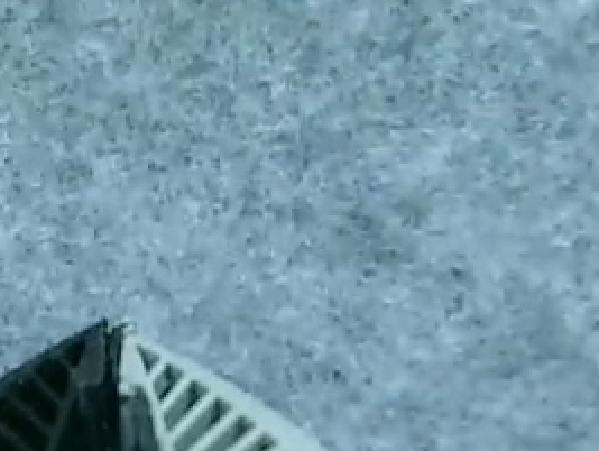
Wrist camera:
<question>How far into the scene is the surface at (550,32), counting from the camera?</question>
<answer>0.148 meters</answer>
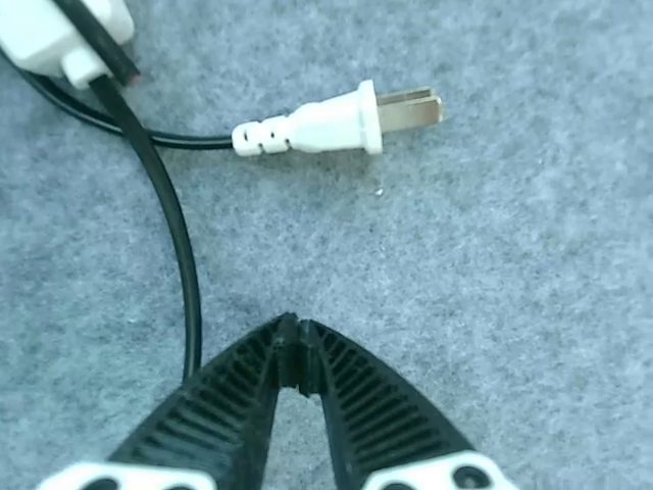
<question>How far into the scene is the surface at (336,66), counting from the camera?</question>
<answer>0.133 meters</answer>
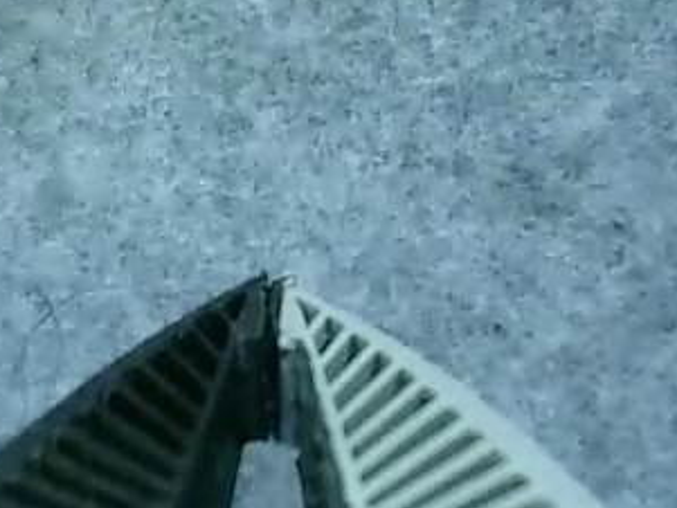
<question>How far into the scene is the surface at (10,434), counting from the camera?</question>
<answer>0.142 meters</answer>
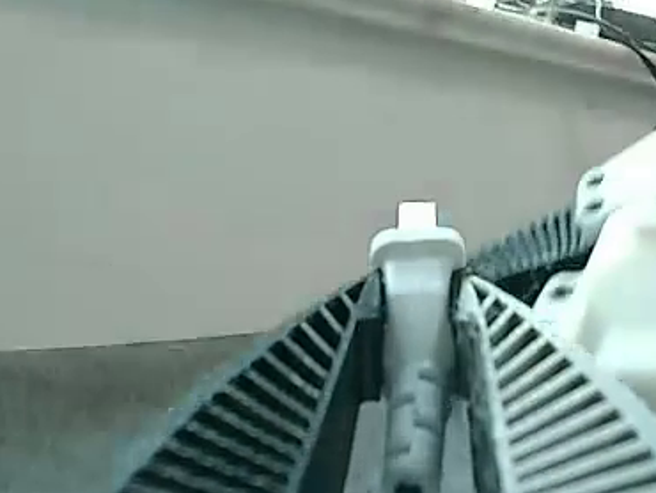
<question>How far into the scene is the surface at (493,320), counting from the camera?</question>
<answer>0.115 meters</answer>
